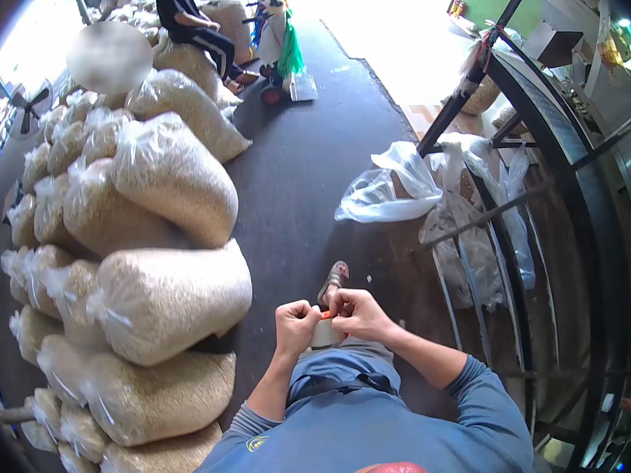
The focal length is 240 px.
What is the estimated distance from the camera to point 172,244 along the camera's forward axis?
1.297 m

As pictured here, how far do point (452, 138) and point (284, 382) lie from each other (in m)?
1.923

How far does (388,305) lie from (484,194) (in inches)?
44.21

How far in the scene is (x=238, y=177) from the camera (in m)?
1.727

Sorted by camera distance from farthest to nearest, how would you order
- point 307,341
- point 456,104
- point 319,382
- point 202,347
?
point 202,347
point 456,104
point 319,382
point 307,341

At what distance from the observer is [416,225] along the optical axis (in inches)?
66.36

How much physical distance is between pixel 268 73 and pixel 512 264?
2763 mm

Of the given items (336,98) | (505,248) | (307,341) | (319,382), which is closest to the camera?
(307,341)

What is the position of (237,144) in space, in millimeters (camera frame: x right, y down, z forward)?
(-605, -700, 1703)

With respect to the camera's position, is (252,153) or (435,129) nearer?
(435,129)

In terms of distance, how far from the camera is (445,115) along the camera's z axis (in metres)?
1.154

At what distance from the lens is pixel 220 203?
126.1cm

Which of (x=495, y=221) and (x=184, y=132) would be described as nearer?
(x=184, y=132)

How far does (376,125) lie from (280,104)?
0.872 metres

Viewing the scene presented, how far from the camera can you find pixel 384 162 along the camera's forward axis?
5.874 feet

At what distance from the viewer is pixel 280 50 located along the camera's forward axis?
1444 millimetres

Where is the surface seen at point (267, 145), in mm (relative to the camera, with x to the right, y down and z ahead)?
(-392, -729, 1828)

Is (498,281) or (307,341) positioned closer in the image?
(307,341)

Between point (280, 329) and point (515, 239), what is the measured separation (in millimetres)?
2108

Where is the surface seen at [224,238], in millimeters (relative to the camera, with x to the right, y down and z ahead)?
(-583, 9, 1477)

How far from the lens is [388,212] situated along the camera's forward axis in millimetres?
1558

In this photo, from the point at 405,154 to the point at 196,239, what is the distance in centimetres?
162.1

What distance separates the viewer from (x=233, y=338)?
1451mm
